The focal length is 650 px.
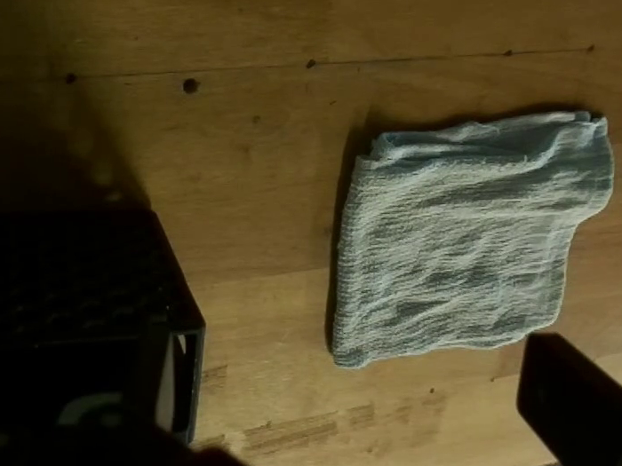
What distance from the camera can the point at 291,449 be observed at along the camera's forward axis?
1.920 ft

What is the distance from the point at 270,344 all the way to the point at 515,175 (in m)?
0.224

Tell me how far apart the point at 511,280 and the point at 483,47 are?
20.0cm

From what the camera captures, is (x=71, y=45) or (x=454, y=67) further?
(x=454, y=67)

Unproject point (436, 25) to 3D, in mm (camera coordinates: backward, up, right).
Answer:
(-440, 133, 79)

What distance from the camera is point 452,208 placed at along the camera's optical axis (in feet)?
1.651

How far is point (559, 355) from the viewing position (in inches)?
5.93

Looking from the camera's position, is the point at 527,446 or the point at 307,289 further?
the point at 527,446

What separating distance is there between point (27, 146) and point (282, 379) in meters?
0.281

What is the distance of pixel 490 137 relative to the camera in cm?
49.2

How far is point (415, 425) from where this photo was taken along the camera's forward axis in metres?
0.636

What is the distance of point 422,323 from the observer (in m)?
0.550

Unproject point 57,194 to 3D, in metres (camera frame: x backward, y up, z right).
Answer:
(-0.388, 0.024, -0.156)

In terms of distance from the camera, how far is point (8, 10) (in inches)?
13.10

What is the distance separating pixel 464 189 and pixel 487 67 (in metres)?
0.087

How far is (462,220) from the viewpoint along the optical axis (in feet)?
1.695

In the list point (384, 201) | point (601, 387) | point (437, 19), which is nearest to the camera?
point (601, 387)

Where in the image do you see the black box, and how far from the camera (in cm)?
(45, 288), 30.2 cm
